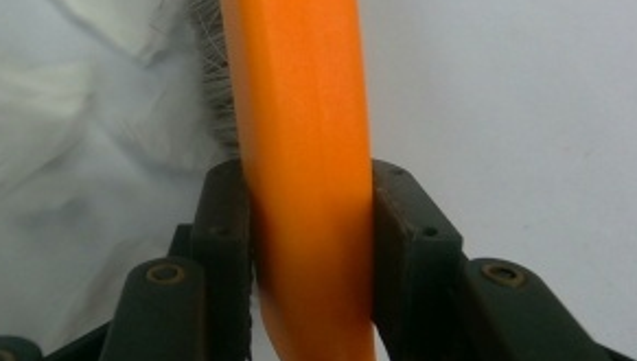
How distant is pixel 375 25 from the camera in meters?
0.167

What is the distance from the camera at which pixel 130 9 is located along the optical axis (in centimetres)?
13.9

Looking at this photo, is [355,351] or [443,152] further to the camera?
[443,152]

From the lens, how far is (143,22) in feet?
0.460

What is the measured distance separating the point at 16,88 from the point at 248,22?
0.092 meters

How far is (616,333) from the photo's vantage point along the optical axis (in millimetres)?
192

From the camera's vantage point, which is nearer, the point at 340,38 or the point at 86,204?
the point at 340,38

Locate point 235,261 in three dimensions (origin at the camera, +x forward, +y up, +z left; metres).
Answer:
(0.074, -0.013, 0.013)

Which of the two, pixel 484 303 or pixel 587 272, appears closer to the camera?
pixel 484 303

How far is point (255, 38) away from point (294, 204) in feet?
0.097

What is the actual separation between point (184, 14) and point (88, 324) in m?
0.099

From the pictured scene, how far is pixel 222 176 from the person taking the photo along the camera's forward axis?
0.319 ft

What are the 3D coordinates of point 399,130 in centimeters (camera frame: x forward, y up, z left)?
(16.8, 1.7, -2.7)

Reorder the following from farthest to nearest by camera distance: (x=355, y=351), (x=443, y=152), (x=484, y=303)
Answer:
(x=443, y=152) > (x=355, y=351) > (x=484, y=303)

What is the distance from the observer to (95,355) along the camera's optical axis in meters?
0.064

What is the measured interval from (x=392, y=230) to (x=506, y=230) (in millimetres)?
112

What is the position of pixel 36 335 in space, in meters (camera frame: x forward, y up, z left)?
(0.131, -0.046, 0.083)

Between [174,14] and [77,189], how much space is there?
0.201 feet

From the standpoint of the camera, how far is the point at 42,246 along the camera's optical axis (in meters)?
0.132

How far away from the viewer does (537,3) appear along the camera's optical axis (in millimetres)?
187

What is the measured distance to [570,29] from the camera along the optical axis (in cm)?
19.1

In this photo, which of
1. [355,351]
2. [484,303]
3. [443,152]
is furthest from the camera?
[443,152]

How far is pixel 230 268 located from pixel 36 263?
91 millimetres
